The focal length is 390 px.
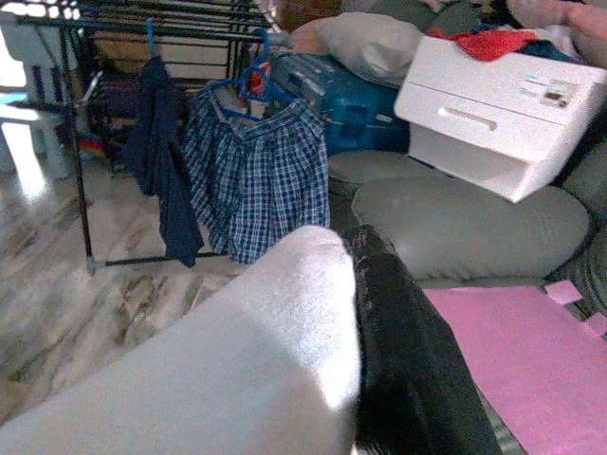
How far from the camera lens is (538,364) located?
66.0 cm

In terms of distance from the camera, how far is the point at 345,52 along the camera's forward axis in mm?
1091

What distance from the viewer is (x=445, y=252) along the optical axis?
0.777 meters

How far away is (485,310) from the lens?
2.408ft

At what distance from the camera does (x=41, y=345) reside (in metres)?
0.989

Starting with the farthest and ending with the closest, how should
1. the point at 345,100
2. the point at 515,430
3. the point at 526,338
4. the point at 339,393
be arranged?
the point at 345,100 → the point at 526,338 → the point at 515,430 → the point at 339,393

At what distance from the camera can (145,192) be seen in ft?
2.562

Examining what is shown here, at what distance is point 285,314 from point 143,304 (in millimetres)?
1204

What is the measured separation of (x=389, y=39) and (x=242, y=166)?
551mm

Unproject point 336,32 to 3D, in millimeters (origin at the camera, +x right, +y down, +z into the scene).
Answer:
(93, -562, 1122)

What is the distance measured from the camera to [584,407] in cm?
61.0

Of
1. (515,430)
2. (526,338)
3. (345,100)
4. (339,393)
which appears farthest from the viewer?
(345,100)

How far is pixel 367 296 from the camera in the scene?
0.067 meters

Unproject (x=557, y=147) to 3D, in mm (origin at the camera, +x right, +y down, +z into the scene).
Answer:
(528, -160, 799)

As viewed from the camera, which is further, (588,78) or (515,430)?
(588,78)

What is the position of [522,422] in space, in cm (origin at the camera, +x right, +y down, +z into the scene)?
(32.1, 29.3, 56.5)

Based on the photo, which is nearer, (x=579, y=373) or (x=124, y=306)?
(x=579, y=373)

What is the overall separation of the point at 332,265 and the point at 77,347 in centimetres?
114.7

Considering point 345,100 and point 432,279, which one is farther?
point 345,100

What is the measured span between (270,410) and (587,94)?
91.7cm

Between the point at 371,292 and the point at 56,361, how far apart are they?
1.145 m

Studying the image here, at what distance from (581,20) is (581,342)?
0.671 meters

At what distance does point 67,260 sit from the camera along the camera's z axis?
4.130 ft
